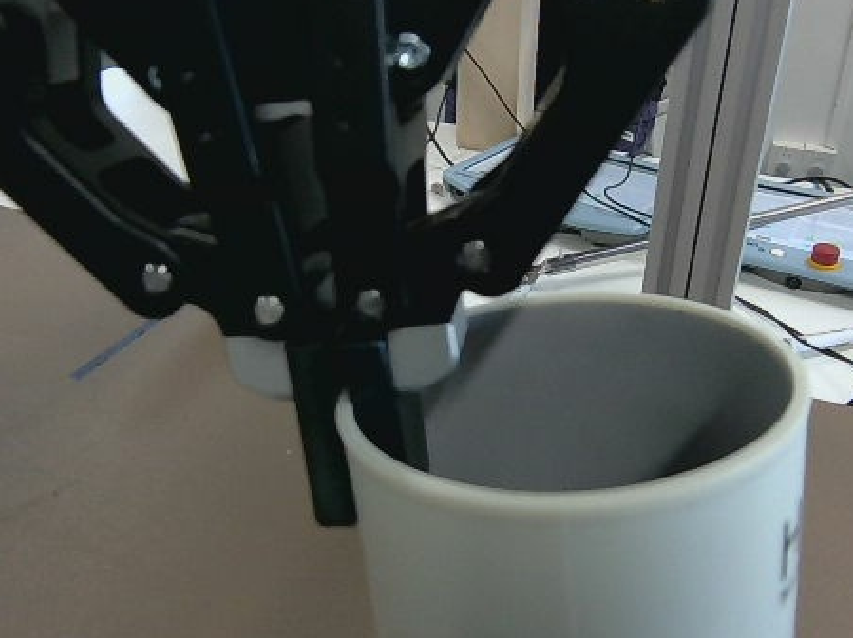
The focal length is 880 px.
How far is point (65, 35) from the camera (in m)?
0.160
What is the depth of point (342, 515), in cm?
18.1
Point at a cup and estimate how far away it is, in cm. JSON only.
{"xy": [599, 595], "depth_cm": 14.3}
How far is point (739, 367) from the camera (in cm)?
19.9
